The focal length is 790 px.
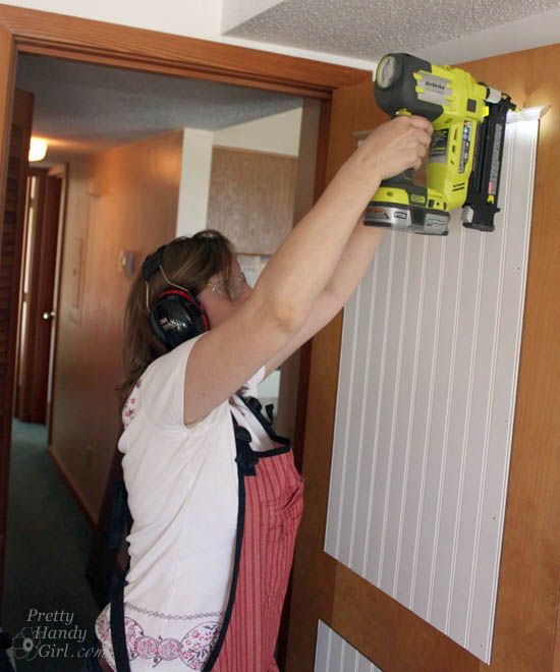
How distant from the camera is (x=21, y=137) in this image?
8.56ft

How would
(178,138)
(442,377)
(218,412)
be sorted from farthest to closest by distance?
(178,138), (442,377), (218,412)

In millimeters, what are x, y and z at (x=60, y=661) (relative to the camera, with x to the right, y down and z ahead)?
(-888, 1316, 3176)

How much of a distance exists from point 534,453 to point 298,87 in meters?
1.19

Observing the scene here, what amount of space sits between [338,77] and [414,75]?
3.04 feet

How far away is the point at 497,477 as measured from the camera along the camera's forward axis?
1537mm

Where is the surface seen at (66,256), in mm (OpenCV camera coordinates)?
(-1641, -615, 6039)

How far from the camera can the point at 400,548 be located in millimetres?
1792

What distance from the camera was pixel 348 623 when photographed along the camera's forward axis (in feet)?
6.49

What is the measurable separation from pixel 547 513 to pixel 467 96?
76 centimetres

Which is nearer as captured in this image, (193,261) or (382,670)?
(193,261)

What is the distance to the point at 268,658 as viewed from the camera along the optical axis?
159 centimetres

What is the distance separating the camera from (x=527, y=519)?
147 centimetres

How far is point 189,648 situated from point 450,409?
707 mm

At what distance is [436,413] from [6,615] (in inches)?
103

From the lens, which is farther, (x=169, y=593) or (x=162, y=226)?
(x=162, y=226)

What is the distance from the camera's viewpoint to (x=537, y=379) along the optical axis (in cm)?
146

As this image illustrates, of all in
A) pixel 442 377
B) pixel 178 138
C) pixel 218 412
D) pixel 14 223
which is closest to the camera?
pixel 218 412

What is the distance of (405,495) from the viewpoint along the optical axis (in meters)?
1.78

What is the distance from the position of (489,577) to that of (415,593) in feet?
0.80

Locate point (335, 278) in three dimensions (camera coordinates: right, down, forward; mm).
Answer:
(115, -119, 1621)

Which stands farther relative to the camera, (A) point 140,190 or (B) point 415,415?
(A) point 140,190

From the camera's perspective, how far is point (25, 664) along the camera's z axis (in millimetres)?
3143
